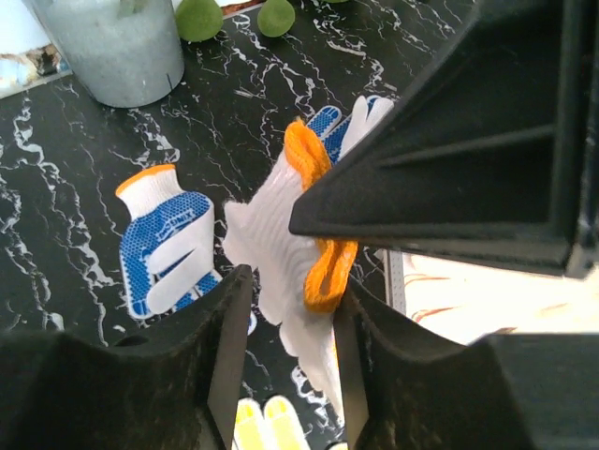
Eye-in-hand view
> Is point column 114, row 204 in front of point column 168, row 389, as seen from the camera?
no
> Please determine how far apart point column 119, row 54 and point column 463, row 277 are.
46.2cm
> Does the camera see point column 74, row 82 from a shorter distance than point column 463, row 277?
no
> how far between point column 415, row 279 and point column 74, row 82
52.2cm
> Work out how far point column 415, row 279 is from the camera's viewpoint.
38.6cm
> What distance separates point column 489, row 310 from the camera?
37.4cm
